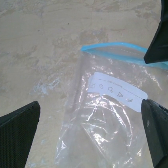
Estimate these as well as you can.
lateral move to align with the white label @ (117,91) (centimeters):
4 right
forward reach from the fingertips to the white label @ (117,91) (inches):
5
